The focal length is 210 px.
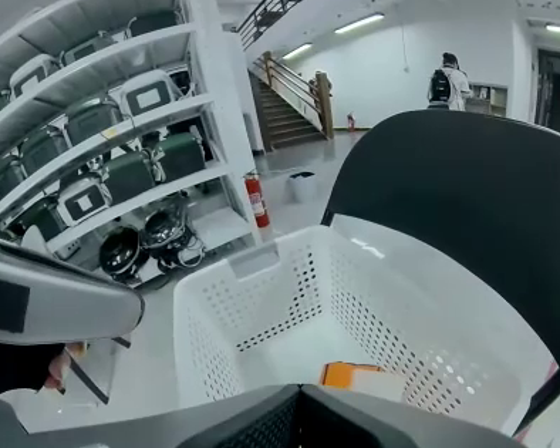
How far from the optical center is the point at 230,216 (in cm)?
175.5

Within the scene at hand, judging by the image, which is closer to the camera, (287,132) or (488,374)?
(488,374)

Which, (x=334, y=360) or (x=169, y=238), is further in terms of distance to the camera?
(x=169, y=238)

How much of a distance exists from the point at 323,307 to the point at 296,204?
5.801 ft

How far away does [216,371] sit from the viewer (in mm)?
240

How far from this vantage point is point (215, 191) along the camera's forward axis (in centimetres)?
204.4

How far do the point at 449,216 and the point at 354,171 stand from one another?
183 mm

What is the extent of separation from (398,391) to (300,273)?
240mm

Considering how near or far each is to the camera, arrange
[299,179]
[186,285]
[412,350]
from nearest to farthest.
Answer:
[412,350]
[186,285]
[299,179]

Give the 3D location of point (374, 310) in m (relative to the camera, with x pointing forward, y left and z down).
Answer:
(0.265, -0.133, 0.117)

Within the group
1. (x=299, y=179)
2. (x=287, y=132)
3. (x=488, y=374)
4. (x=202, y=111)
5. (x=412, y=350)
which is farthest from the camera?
(x=287, y=132)

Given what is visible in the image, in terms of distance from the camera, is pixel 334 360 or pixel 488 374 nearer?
pixel 488 374

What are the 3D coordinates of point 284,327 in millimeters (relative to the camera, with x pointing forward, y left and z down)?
(391, -7, 204)

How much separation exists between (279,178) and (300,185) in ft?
0.741

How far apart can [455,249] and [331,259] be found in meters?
0.186

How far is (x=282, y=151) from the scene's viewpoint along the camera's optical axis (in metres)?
3.834

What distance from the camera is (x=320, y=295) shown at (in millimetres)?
398

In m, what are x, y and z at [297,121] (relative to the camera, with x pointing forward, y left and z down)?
(4.425, -0.333, -2.124)

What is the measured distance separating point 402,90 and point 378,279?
15.681 ft

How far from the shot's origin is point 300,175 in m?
2.141

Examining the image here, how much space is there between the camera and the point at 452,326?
0.146 m

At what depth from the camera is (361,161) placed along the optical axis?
359 millimetres

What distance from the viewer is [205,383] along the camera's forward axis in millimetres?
191
